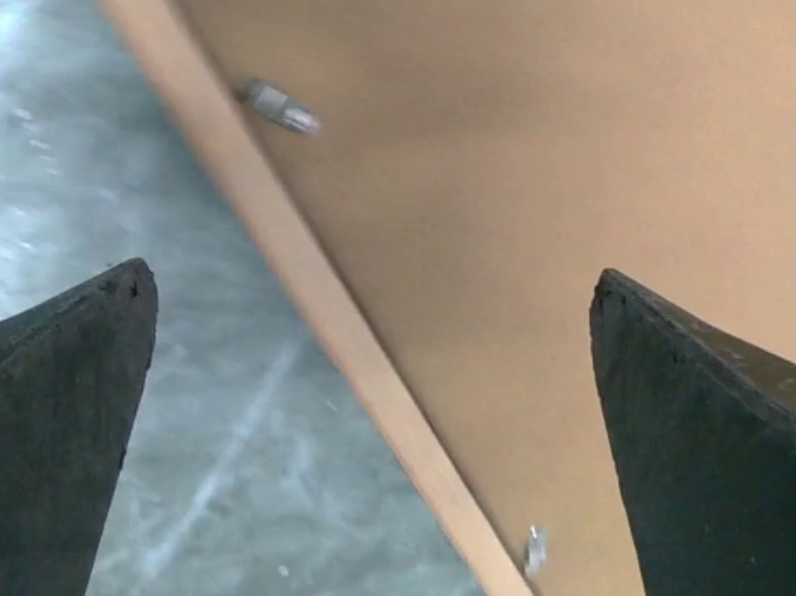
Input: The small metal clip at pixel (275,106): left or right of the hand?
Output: left
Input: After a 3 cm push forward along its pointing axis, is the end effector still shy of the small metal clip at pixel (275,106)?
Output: Yes.
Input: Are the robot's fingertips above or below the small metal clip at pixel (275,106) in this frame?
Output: Below.
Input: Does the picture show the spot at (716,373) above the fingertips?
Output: No.
